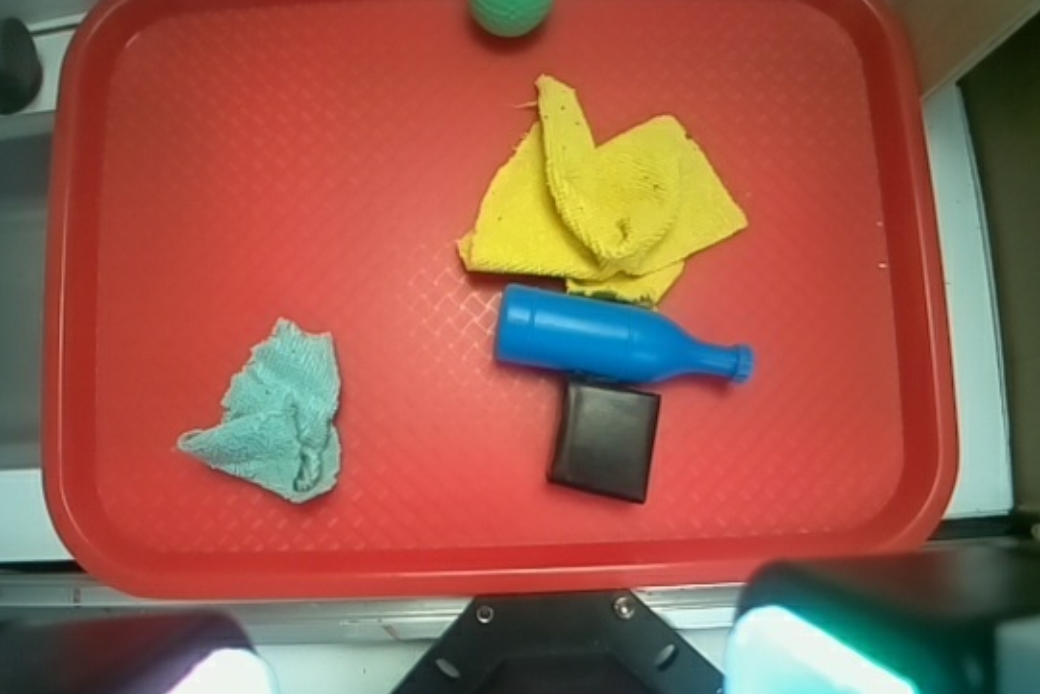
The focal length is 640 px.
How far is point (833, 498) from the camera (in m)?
0.29
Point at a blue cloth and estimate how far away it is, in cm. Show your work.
Position in the image: (272, 414)
Endpoints: (248, 481), (311, 333)
Size in the image = √((311 − 248)² + (481 − 333)²) = 161 px
Physical size ≈ 6.8 cm
Depth = focal length × physical size ÷ size in the image = 640 × 6.8 ÷ 161 = 27.0 cm
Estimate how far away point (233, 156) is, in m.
0.29
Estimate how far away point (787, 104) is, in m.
0.30
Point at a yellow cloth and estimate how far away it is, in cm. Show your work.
Position in the image: (606, 202)
Endpoints: (498, 169), (719, 242)
Size in the image = √((719 − 498)² + (242 − 169)²) = 233 px
Physical size ≈ 10.7 cm
Depth = focal length × physical size ÷ size in the image = 640 × 10.7 ÷ 233 = 29.4 cm
